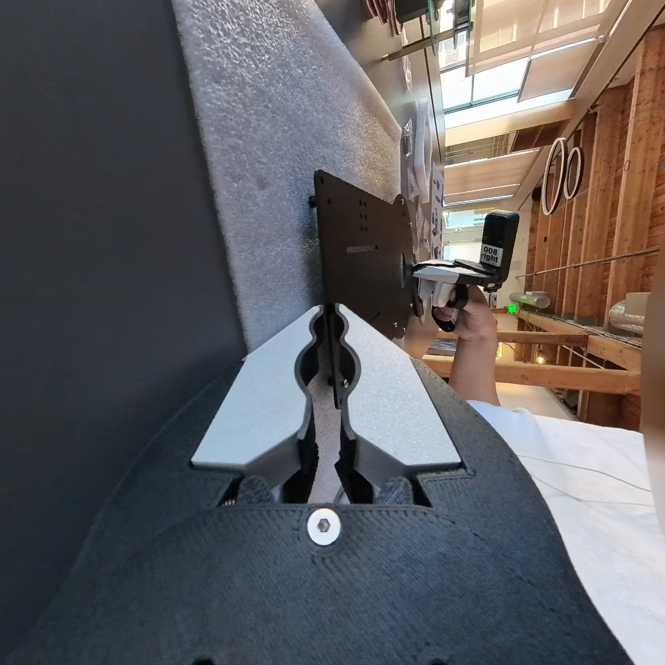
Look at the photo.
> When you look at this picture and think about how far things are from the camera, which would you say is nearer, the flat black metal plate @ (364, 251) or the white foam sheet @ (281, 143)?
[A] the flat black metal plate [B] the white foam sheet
B
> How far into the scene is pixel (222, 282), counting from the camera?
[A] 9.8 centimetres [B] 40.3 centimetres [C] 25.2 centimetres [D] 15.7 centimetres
A
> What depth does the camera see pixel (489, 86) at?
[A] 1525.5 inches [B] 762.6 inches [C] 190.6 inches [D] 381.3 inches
C
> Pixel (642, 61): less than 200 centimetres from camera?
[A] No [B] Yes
A
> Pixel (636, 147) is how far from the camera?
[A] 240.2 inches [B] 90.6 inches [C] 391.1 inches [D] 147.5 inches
D
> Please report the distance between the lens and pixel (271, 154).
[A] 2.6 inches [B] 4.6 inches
B
